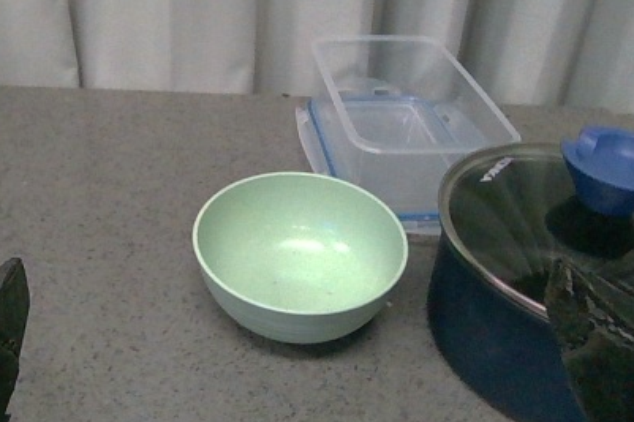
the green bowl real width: 5.0 inches
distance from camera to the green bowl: 17.7 inches
